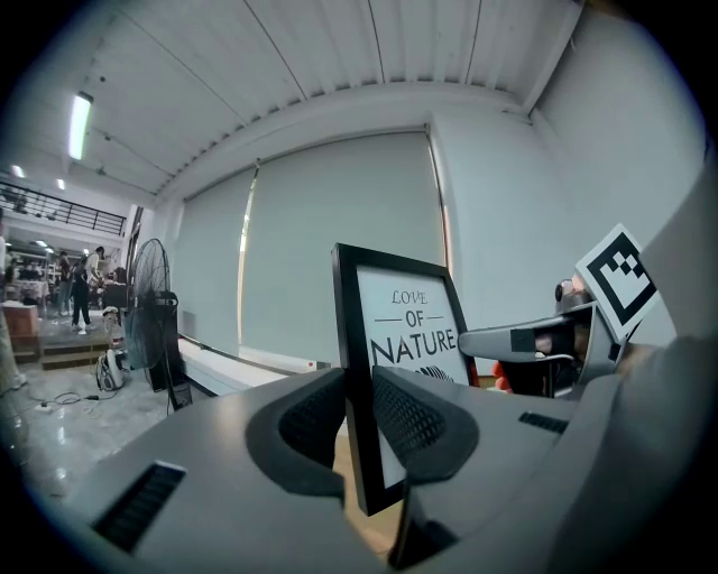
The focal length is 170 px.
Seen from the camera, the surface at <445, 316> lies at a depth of 0.5 feet.
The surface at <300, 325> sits 4.8 feet from the camera.
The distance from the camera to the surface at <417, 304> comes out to 0.5 feet.
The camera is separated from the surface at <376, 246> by 4.4 feet.
